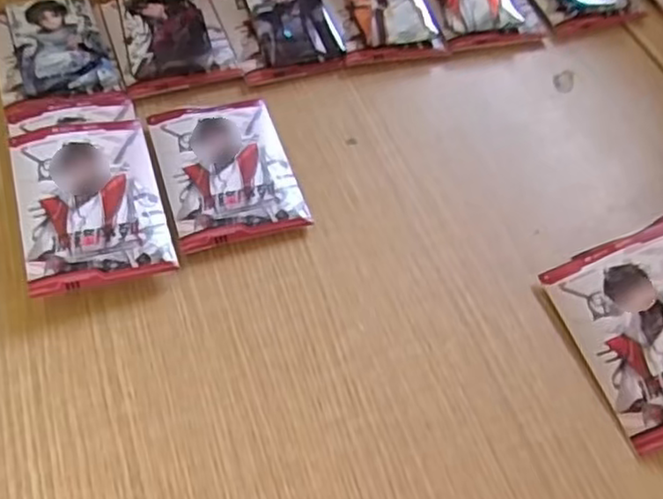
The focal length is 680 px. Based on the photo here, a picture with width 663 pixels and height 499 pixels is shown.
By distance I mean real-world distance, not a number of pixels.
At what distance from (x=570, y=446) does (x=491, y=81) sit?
0.835 ft

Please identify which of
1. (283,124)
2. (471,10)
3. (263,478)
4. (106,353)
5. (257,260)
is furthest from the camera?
(471,10)

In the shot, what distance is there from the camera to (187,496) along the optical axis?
0.947ft

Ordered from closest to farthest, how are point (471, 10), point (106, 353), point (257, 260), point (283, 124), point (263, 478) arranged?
point (263, 478)
point (106, 353)
point (257, 260)
point (283, 124)
point (471, 10)

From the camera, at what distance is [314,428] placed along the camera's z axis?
311 millimetres

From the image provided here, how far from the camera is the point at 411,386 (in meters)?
0.326

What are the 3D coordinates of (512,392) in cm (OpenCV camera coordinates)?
(8.8, 7.0, 32.9)

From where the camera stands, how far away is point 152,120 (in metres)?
0.411

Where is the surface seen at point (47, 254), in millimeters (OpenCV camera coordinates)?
(-144, 3, 338)

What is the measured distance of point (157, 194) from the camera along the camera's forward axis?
37.1cm

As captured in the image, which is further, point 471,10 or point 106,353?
point 471,10

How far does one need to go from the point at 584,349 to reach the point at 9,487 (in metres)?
0.278

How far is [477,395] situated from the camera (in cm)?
32.6

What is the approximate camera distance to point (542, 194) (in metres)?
0.409

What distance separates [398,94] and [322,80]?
5.0 centimetres

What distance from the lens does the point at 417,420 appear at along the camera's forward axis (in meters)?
0.316

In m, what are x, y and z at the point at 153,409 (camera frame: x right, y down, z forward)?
(-0.084, 0.075, 0.311)

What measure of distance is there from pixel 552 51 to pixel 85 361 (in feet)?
1.217

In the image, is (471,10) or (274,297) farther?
(471,10)

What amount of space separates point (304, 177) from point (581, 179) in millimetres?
169

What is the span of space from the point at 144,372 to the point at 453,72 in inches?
11.28

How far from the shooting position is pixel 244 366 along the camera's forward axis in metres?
0.328

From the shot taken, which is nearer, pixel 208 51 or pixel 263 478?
pixel 263 478
